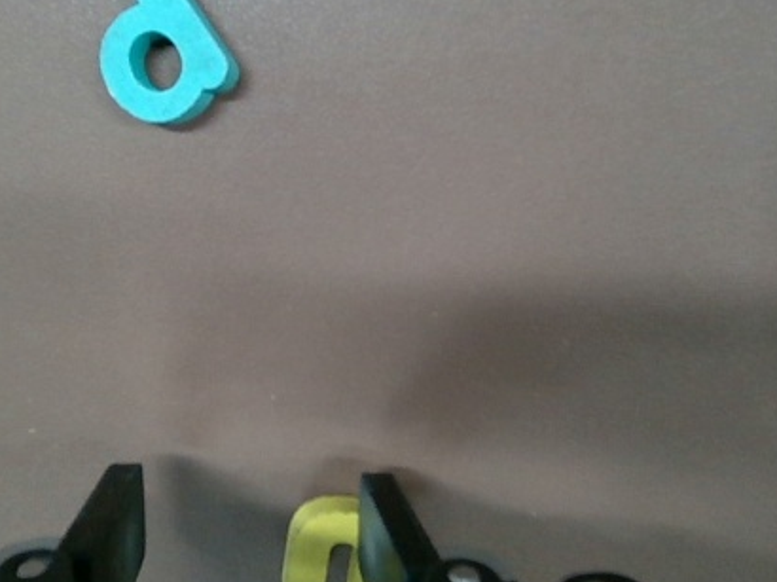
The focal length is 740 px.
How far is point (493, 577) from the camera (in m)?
0.115
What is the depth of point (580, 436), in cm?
15.1
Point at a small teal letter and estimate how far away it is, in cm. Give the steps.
Position in the image: (163, 12)
Edges: (102, 76), (199, 10)
Size in the image = √((199 − 102)² + (76 − 10)²) = 117 px
Actual size ≈ 2.5 cm
Depth = focal length × actual size ÷ size in the image = 740 × 2.5 ÷ 117 = 15.8 cm
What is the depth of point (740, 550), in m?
0.148
